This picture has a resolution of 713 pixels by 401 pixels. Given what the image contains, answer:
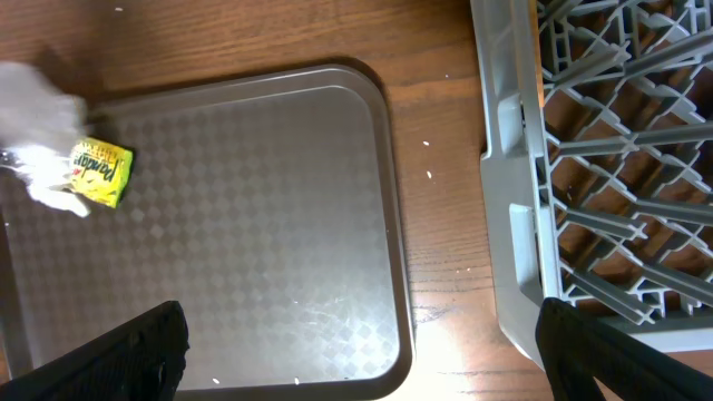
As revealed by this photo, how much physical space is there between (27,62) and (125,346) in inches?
16.65

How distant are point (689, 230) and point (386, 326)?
25.7 centimetres

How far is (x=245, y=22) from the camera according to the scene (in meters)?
0.323

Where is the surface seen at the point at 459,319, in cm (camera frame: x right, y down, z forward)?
(9.5, 10.8, 32.3)

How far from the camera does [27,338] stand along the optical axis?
37.2cm

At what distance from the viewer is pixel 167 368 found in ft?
0.285

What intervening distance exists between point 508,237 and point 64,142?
386 millimetres

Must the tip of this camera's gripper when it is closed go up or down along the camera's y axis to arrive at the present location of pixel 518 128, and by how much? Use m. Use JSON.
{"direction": "up", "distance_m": 0.079}

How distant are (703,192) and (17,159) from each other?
0.592 m

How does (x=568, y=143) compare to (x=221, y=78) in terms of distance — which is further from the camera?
(x=221, y=78)

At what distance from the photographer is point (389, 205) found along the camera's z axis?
0.319 m

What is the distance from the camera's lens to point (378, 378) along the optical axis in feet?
1.090

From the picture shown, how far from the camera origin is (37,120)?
0.320m

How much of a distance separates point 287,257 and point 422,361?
0.511ft

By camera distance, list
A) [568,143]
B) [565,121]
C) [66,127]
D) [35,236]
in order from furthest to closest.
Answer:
[35,236] > [66,127] > [565,121] > [568,143]

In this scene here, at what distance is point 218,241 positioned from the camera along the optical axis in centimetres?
34.0

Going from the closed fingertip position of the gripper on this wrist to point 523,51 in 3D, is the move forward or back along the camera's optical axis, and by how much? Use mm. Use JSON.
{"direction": "forward", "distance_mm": 110}

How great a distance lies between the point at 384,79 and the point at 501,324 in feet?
0.778

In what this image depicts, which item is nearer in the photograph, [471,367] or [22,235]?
[471,367]

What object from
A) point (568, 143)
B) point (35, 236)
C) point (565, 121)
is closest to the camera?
point (568, 143)

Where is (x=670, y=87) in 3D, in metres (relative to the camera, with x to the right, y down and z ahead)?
(0.246, -0.087, 0.278)

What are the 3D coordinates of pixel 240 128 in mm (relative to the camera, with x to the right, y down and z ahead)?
(-103, -64, 329)

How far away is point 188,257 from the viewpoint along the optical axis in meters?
0.345

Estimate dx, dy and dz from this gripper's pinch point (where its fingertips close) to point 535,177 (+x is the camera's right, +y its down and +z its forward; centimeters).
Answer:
(10.6, -4.7, 11.5)

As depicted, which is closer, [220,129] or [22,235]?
[220,129]

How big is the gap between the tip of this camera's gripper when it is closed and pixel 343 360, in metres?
0.266

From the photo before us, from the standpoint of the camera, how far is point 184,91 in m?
0.331
